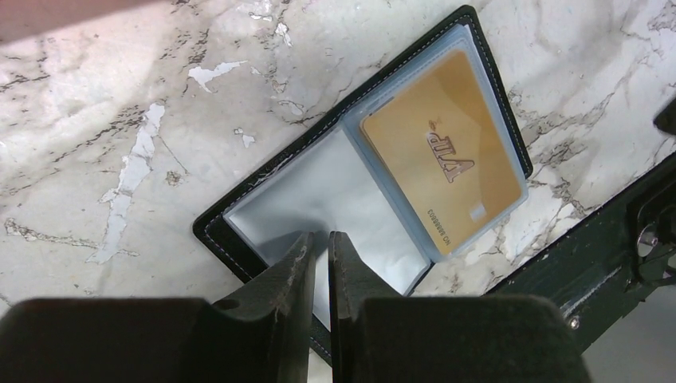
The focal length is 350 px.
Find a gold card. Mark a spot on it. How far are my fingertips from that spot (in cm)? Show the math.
Where the fingertips would meet: at (324, 239), depth ≈ 14.9 cm
Gold card: at (430, 133), depth ≈ 15.5 cm
Ahead = object depth - fingertip depth = 15.5 - 14.9 = 0.6 cm
Right of the fingertips ≈ 4.7 cm
Down from the fingertips ≈ -4.7 cm
Straight-line distance = sqrt(ahead^2 + right^2 + down^2) = sqrt(0.6^2 + 4.7^2 + (-4.7)^2) = 6.7 cm
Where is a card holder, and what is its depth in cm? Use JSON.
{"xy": [219, 234], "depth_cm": 13.8}
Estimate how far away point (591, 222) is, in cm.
25.9
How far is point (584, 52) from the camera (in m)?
0.21
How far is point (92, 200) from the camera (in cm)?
11.7
